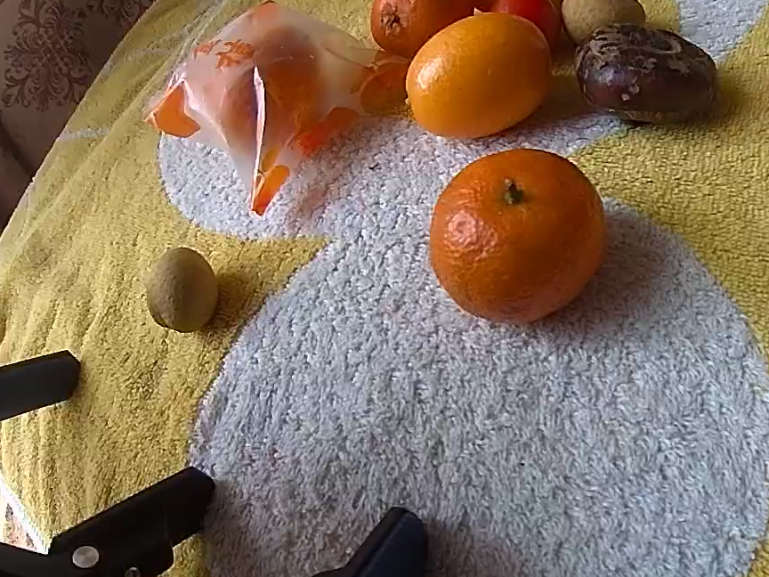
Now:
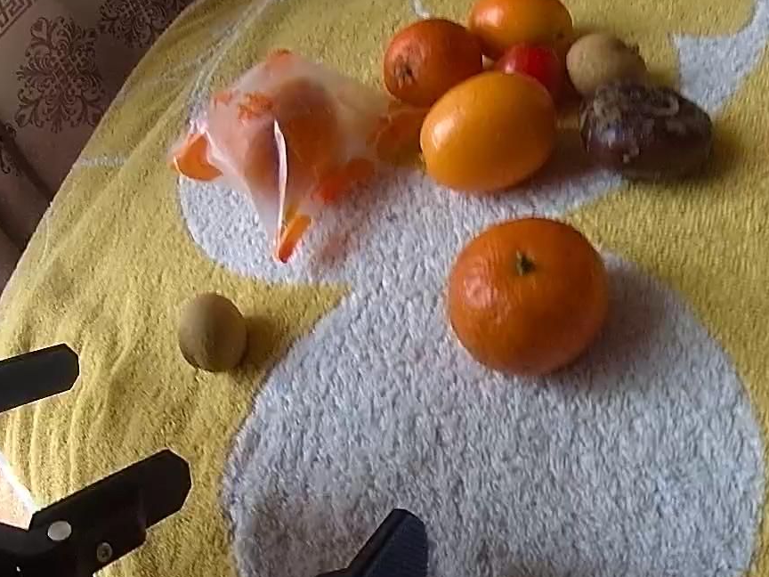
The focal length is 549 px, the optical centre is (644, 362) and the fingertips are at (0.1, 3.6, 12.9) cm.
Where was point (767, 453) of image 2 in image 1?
out of view
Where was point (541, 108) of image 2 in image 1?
[535, 48]
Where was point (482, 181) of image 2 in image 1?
[471, 124]
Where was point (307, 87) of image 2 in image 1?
[291, 34]
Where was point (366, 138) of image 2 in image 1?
[350, 86]
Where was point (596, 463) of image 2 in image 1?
[592, 419]
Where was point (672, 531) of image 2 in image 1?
[678, 495]
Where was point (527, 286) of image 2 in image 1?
[517, 217]
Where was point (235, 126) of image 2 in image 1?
[214, 74]
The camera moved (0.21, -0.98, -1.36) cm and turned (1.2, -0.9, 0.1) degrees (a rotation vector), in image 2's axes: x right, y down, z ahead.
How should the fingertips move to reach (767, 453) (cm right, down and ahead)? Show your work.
In image 1: out of view, so can't triangulate
Depth ≈ 13.4 cm
Right of the camera = (x - centre x) · depth / focal length = (767 - 644) · 13.4 / 549 = 3.0 cm
Down from the camera = (y - centre y) · depth / focal length = (453 - 362) · 13.4 / 549 = 2.2 cm
From the fingertips = (right, down, depth) - fingertips = (3.0, 2.2, 13.4) - (0.1, 3.6, 12.9) = (2.9, -1.4, 0.5) cm
Would the fingertips close on that exact spot? maybe
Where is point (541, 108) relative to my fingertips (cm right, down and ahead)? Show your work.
In image 1: (535, 48)
Lens distortion: too large to triangulate
Depth ≈ 15.4 cm
Right of the camera ≈ -3.2 cm
Down from the camera ≈ -7.8 cm
From the fingertips = (right, down, depth) - fingertips = (-3.2, -7.8, 15.4) - (0.1, 3.6, 12.9) = (-3.3, -11.4, 2.5) cm
Would the fingertips close on that exact spot? no
